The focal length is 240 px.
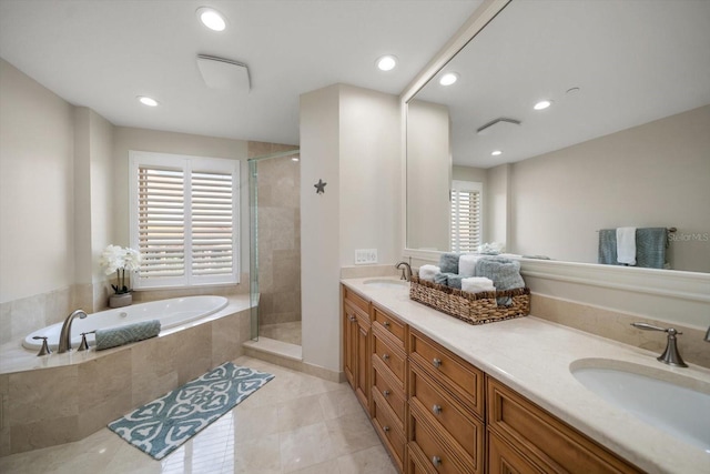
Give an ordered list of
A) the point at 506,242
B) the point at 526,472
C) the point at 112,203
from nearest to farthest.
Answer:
the point at 526,472 < the point at 506,242 < the point at 112,203

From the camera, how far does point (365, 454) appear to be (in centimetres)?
142

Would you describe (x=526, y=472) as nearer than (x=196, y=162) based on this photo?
Yes

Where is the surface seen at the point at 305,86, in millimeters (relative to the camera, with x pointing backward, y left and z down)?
(-2090, 423, -1292)

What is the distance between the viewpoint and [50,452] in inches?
57.1

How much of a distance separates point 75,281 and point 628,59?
4.11 m

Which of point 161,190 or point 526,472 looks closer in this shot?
point 526,472

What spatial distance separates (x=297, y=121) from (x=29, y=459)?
3169mm

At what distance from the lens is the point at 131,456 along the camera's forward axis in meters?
1.42

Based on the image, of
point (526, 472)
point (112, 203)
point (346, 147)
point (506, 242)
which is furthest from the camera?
point (112, 203)

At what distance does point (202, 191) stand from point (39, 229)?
4.49 ft

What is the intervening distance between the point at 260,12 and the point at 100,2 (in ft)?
2.78

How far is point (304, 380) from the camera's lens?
213 centimetres

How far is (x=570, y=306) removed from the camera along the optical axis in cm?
99

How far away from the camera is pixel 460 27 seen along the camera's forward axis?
1.50 metres

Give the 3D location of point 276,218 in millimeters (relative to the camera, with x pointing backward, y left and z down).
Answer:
(-3213, 1029, -248)

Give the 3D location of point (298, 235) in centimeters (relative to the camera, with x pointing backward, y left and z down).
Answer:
(-328, 75, -1)

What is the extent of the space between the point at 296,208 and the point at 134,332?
202 cm

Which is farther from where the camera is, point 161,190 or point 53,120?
point 161,190

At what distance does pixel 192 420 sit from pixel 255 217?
1866 millimetres

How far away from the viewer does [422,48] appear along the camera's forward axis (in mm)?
1670

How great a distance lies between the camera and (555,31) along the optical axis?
1.08 metres

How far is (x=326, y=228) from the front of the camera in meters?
2.08
